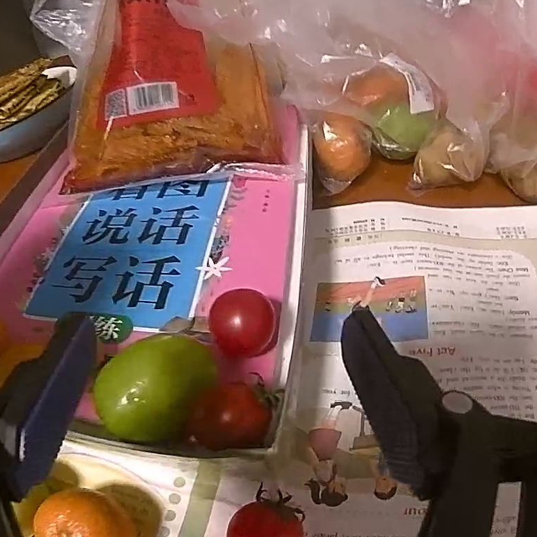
[request] In standard image pixel coordinates, would the check x(the red tomato at x=244, y=317) > x(the green fruit at x=143, y=393) pass?
1) no
2) yes
[reply] 2
[request] From the camera's view, can you rule out the red tomato at x=244, y=317 being to the right of the green fruit at x=143, y=393?
1) no
2) yes
[reply] 1
[request] Scanning the photo from top to bottom, which of the orange fruit at x=81, y=528 or the red tomato at x=244, y=317 would you reach first?
1) the red tomato
2) the orange fruit
[reply] 1
